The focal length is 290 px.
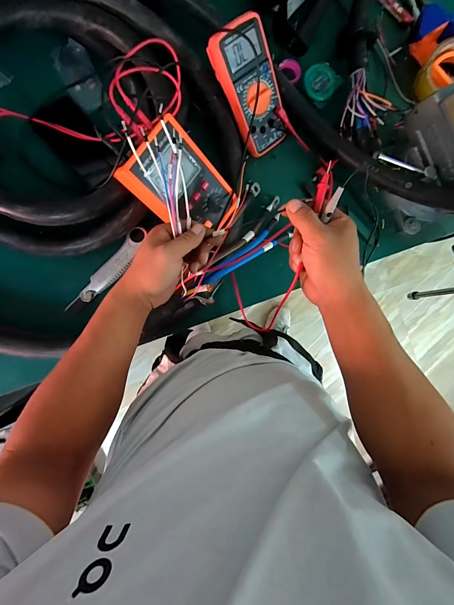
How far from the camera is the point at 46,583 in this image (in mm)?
153

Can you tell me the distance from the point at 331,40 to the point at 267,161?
0.235 metres

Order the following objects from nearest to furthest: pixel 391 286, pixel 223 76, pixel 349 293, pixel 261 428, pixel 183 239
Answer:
pixel 261 428 < pixel 349 293 < pixel 183 239 < pixel 223 76 < pixel 391 286

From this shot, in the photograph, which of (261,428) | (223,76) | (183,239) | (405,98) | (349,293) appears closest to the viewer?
(261,428)

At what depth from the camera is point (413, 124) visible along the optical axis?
467mm

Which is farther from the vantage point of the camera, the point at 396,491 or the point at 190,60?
the point at 190,60

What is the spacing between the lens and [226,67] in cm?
40.8

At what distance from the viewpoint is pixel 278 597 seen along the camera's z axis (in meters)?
0.148

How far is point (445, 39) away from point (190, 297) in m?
0.623

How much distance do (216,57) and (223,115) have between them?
0.075m

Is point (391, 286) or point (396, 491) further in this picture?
point (391, 286)

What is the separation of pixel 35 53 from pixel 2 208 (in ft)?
0.936

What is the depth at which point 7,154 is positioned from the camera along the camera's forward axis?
458 mm

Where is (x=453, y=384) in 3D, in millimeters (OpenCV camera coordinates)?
(1110, 403, 1423)

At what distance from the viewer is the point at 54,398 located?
299 mm

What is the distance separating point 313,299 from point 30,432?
0.318 meters

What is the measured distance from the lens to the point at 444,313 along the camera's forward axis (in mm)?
1430

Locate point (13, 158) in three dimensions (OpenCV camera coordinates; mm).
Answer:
(-340, -228, 462)

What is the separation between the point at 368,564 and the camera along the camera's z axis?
16.2cm

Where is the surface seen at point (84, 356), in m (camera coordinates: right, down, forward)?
(-0.155, 0.059, 0.317)

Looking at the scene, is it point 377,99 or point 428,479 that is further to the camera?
point 377,99

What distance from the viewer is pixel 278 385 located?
1.077 ft

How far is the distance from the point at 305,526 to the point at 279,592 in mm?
41
